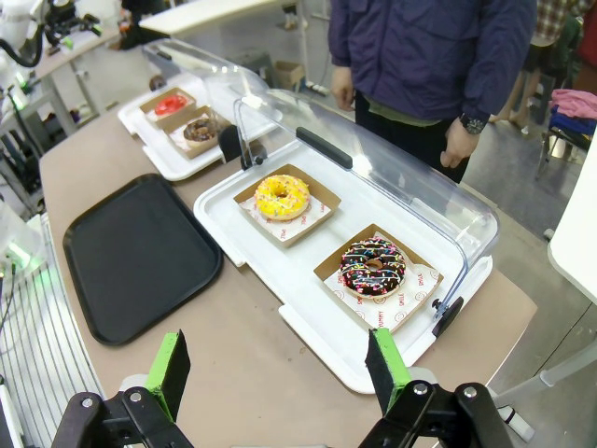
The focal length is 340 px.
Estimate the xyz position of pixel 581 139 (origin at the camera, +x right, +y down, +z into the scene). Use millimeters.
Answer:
(1527, -492, 1316)

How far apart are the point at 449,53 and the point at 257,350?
2.055ft

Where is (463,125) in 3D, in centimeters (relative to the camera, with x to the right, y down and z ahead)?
(33.1, -21.2, 60.4)

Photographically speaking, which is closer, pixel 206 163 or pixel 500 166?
pixel 206 163

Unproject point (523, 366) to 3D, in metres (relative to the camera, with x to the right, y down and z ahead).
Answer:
(0.915, 0.553, 1.083)

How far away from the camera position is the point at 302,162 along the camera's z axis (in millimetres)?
645

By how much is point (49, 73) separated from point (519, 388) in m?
2.44

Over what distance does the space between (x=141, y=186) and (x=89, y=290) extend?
0.25 m

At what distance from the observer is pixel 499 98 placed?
20.86 inches

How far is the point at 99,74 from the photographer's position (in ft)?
7.75

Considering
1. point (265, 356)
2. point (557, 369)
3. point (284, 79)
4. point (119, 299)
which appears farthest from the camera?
point (284, 79)

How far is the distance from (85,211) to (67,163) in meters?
0.27

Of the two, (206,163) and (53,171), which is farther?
(53,171)

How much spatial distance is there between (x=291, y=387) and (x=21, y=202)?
7.121 feet

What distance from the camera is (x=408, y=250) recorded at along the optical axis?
0.49 m

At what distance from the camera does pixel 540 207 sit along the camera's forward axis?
153.1cm

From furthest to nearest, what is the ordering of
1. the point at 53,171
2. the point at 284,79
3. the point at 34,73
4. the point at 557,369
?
the point at 284,79
the point at 34,73
the point at 53,171
the point at 557,369

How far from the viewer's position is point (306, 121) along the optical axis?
1.417ft

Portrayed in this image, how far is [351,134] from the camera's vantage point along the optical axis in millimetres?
406

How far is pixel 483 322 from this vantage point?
42.7cm

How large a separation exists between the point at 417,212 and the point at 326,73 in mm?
2367

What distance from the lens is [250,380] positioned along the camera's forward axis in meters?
0.42

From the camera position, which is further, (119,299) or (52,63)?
(52,63)
